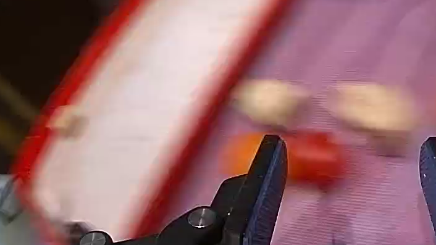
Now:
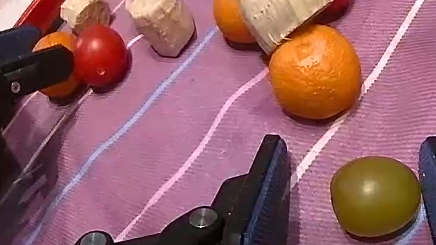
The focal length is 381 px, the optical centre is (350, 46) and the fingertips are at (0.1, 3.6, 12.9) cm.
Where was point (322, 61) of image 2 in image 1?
out of view
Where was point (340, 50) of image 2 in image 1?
out of view
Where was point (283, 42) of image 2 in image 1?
out of view
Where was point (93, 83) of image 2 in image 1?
[322, 184]
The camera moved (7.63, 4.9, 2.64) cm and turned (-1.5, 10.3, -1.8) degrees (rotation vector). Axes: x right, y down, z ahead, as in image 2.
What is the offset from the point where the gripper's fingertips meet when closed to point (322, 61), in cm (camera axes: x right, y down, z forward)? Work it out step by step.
Match in image 1: out of view, so can't triangulate
Estimated depth ~ 13.0 cm
Right of the camera = (x - centre x) * depth / focal length = (322 - 350) * 13.0 / 381 = -1.0 cm
Down from the camera = (y - centre y) * depth / focal length = (61 - 46) * 13.0 / 381 = 0.5 cm
Offset = (right, down, depth) - fingertips = (-1.0, 0.5, 13.0) - (0.1, 3.6, 12.9) = (-1.1, -3.1, 0.1) cm
Would the fingertips close on that exact spot? no
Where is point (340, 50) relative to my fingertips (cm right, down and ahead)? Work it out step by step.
Match in image 1: out of view, so can't triangulate
Estimated depth ~ 13.4 cm
Right of the camera = (x - centre x) * depth / focal length = (340 - 350) * 13.4 / 381 = -0.4 cm
Down from the camera = (y - centre y) * depth / focal length = (50 - 46) * 13.4 / 381 = 0.1 cm
Offset = (right, down, depth) - fingertips = (-0.4, 0.1, 13.4) - (0.1, 3.6, 12.9) = (-0.5, -3.5, 0.5) cm
Would the fingertips close on that exact spot? no
